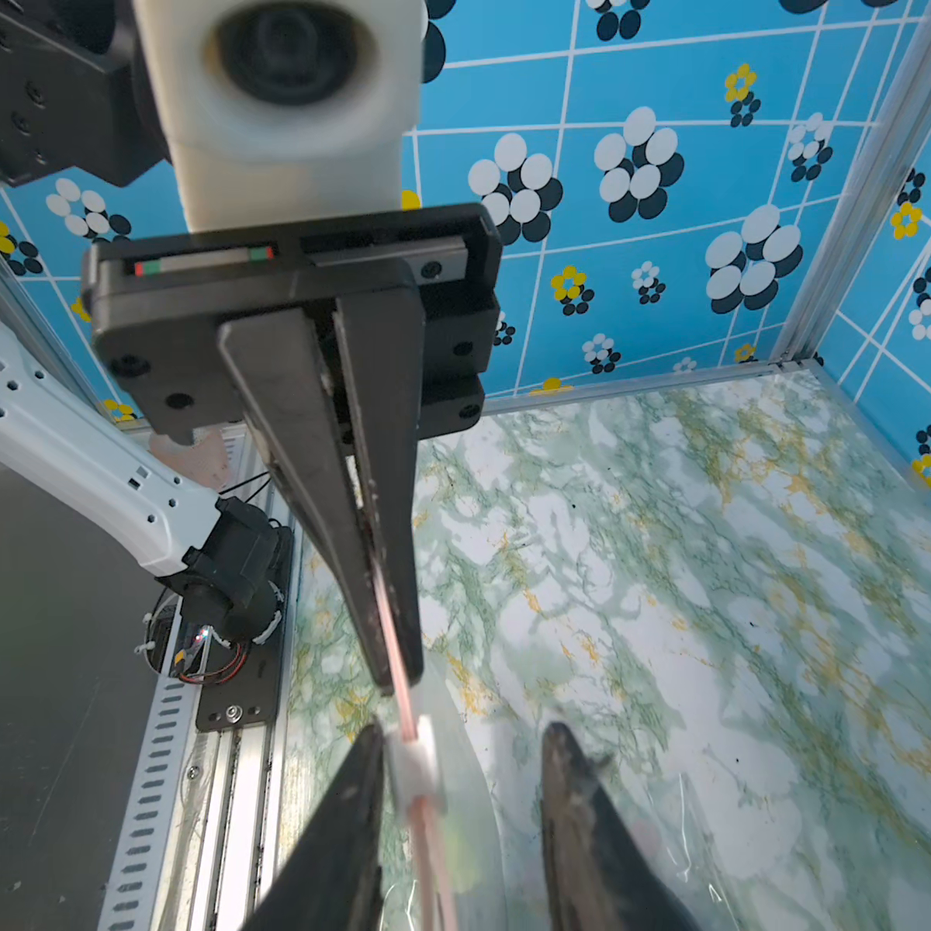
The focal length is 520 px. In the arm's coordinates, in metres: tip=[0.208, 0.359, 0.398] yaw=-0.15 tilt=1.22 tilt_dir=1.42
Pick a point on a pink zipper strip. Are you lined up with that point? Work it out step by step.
Pink zipper strip: pixel (395, 661)
Spot straight below the gripper: (455, 926)
Offset right in the picture ≈ -0.013 m
Offset up in the picture ≈ 0.017 m
Picture right, in the arm's axes = (cos(yaw), sin(yaw)) = (cos(-0.15), sin(-0.15)) = (0.989, -0.149)
Picture up, in the arm's axes = (-sin(yaw), cos(yaw)) = (0.149, 0.989)
Move = offset right × picture right + offset up × picture up = -0.013 × (0.989, -0.149) + 0.017 × (0.149, 0.989) = (-0.010, 0.019) m
New position = tip + move = (0.208, 0.359) + (-0.010, 0.019) = (0.198, 0.378) m
Distance to move = √((-0.010)² + 0.019²) = 0.021 m
Lined up (within 0.02 m)? 0.021 ≥ 0.02, so no
